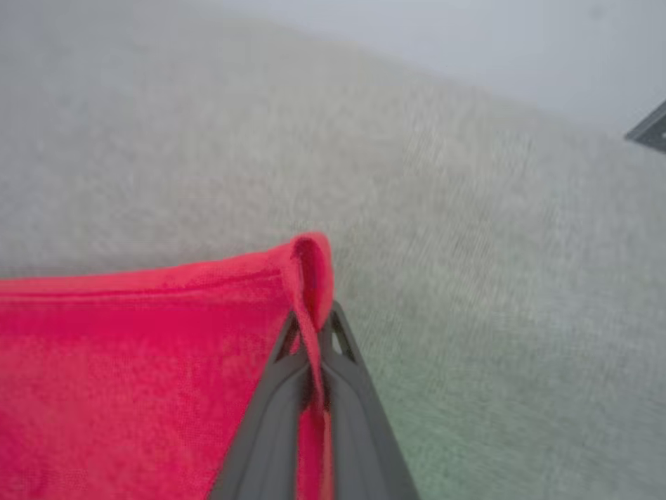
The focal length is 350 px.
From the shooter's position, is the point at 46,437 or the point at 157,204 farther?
the point at 157,204

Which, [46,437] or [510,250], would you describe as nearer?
[46,437]

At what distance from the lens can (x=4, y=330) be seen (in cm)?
14.5

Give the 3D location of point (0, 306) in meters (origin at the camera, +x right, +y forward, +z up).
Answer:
(-0.153, 0.147, -0.026)

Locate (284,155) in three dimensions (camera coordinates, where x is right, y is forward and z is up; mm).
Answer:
(-29, 205, 56)

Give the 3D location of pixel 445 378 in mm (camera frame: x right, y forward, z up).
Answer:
(51, 163, -59)

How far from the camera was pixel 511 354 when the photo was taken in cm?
17.0

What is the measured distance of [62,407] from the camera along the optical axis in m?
0.138

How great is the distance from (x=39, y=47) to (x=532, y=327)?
1.222 ft

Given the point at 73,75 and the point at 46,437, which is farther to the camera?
the point at 73,75

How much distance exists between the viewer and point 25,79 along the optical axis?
8.70 inches

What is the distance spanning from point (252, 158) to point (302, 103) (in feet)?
0.176

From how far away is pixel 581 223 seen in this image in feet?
0.667

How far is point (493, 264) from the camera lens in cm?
18.8

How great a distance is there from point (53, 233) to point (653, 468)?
31.2cm

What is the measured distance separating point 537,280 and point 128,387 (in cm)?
20.2

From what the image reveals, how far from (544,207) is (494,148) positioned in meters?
0.045

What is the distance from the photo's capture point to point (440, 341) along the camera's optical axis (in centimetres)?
16.9

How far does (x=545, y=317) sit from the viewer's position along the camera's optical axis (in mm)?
179

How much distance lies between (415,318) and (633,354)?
0.359 ft

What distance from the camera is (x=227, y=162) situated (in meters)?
0.200
